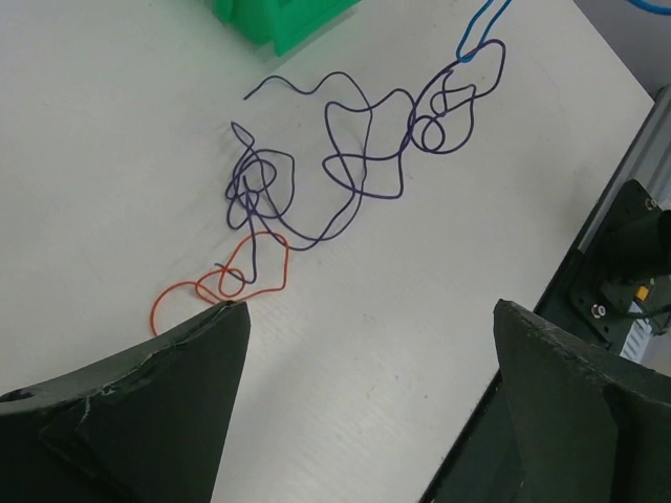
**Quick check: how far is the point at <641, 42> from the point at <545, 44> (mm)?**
199 mm

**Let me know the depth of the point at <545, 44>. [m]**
0.505 m

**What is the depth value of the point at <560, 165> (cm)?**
46.5 cm

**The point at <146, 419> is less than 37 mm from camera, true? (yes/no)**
No

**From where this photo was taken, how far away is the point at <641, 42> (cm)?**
58.6 cm

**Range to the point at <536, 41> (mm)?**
500 mm

